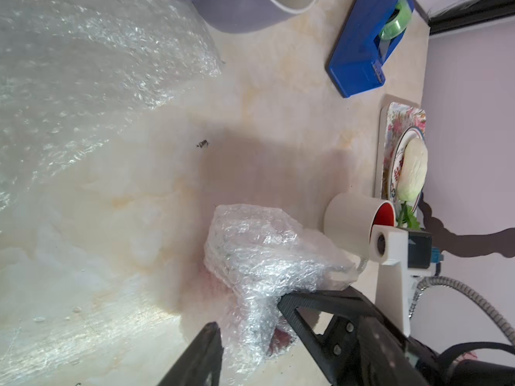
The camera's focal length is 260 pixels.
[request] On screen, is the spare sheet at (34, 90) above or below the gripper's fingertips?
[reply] above
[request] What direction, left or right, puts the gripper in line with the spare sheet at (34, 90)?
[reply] left
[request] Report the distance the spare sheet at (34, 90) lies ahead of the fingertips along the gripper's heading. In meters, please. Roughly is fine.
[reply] about 0.11 m
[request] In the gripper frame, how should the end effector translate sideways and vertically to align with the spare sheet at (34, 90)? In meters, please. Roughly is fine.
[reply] left 0.16 m, up 0.07 m
